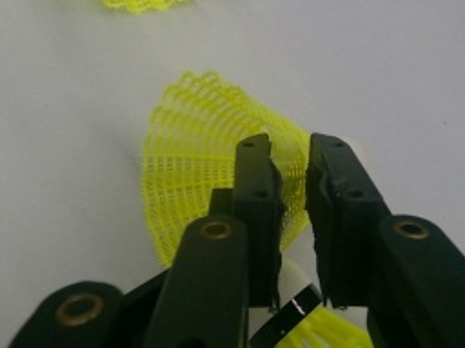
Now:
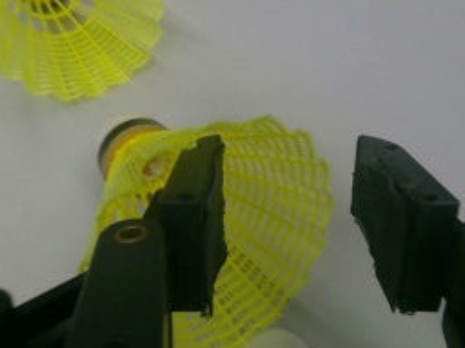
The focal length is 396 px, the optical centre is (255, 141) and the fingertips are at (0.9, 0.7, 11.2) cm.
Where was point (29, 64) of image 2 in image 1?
out of view
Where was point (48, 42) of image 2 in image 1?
out of view
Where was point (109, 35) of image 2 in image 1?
out of view
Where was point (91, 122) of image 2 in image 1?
[125, 36]
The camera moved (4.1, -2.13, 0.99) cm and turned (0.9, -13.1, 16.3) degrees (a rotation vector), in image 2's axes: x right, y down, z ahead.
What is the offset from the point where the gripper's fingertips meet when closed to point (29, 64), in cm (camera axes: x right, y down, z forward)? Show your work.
In image 1: out of view, so can't triangulate
Estimated depth ≈ 15.0 cm
Right of the camera = (x - centre x) · depth / focal length = (29 - 255) · 15.0 / 396 = -8.6 cm
Down from the camera = (y - centre y) · depth / focal length = (64 - 141) · 15.0 / 396 = -2.9 cm
Offset = (right, down, depth) - fingertips = (-8.6, -2.9, 15.0) - (0.9, 0.7, 11.2) = (-9.5, -3.6, 3.8) cm
Between the fingers? no
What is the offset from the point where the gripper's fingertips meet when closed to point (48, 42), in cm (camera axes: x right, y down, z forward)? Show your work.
In image 1: out of view, so can't triangulate
Estimated depth ≈ 16.1 cm
Right of the camera = (x - centre x) · depth / focal length = (48 - 255) · 16.1 / 396 = -8.4 cm
Down from the camera = (y - centre y) · depth / focal length = (42 - 141) · 16.1 / 396 = -4.0 cm
Offset = (right, down, depth) - fingertips = (-8.4, -4.0, 16.1) - (0.9, 0.7, 11.2) = (-9.3, -4.7, 4.9) cm
Between the fingers? no
